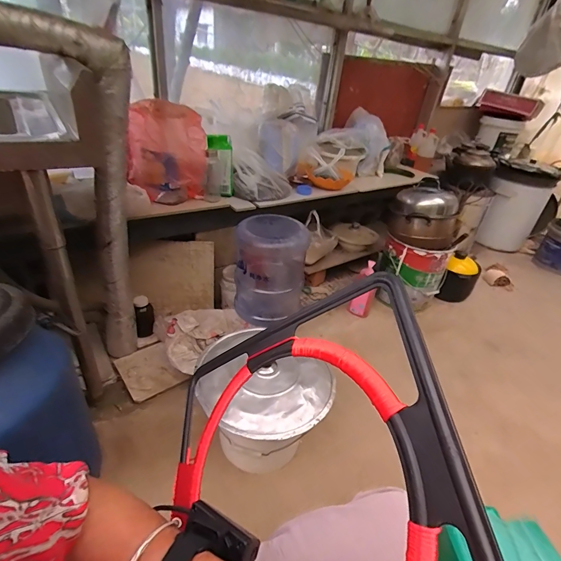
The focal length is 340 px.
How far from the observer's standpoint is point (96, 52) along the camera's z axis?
0.732 m

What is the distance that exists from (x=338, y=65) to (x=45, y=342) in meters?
1.517

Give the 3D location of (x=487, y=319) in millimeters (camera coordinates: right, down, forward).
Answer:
(976, 185, 1607)

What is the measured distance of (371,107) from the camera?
1.767 metres

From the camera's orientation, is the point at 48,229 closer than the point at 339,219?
Yes

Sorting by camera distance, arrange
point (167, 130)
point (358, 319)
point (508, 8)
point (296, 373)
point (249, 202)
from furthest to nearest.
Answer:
point (508, 8)
point (358, 319)
point (249, 202)
point (167, 130)
point (296, 373)

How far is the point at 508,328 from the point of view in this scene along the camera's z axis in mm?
1565

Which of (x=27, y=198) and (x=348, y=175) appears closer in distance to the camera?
(x=27, y=198)

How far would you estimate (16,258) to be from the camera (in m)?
0.981

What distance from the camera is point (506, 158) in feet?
6.818

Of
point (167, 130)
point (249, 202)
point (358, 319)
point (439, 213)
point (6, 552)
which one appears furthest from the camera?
point (358, 319)

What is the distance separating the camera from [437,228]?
1.392 meters

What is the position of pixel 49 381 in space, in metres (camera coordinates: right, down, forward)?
(-0.407, 0.178, 0.603)

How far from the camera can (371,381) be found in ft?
0.917

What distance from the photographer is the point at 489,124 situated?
2258 mm

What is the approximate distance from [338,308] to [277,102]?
2.895 ft

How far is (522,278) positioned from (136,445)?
2157 millimetres

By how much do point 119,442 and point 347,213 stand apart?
1.624 m

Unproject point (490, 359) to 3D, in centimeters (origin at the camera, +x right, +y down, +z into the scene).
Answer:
(84.5, 31.8, 137.7)

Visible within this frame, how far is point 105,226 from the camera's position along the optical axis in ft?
3.170

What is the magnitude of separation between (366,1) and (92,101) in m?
1.318

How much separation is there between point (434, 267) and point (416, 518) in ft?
4.476

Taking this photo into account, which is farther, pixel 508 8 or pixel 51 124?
pixel 508 8
